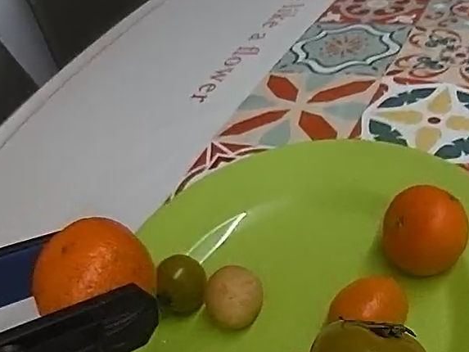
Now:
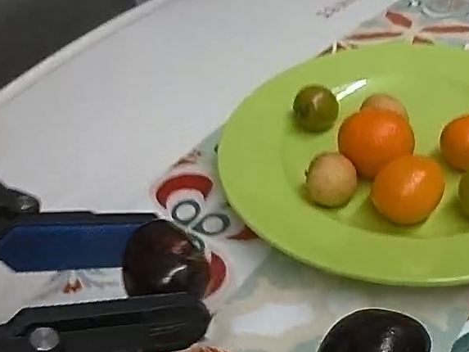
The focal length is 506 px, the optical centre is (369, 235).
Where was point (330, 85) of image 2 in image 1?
[198, 234]
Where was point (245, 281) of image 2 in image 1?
out of view
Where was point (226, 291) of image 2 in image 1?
out of view
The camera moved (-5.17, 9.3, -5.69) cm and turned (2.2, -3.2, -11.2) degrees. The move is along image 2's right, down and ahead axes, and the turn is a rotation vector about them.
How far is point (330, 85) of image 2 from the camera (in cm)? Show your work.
Same point in image 1: (198, 234)
Lens distortion: too large to triangulate
Depth ≈ 32.7 cm
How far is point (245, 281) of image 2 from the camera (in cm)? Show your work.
Same point in image 1: out of view, so can't triangulate
Depth ≈ 23.2 cm
